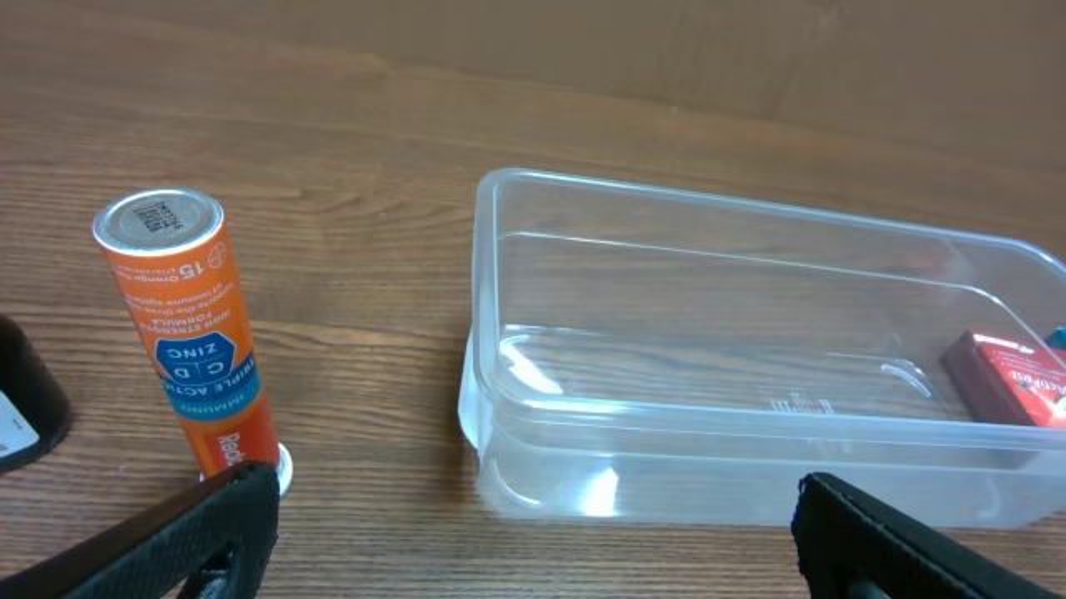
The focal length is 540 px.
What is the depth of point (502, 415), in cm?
17.2
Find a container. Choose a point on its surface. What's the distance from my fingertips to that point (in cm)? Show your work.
Where the fingertips would meet: pixel (530, 492), depth ≈ 9.5 cm
Container: pixel (717, 331), depth ≈ 32.3 cm
Ahead = object depth - fingertip depth = 32.3 - 9.5 = 22.8 cm
Right of the fingertips ≈ 10.9 cm
Down from the fingertips ≈ -1.5 cm
Distance = sqrt(ahead^2 + right^2 + down^2) = sqrt(22.8^2 + 10.9^2 + (-1.5)^2) = 25.3 cm
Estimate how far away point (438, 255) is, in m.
0.346
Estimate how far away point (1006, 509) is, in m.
0.251
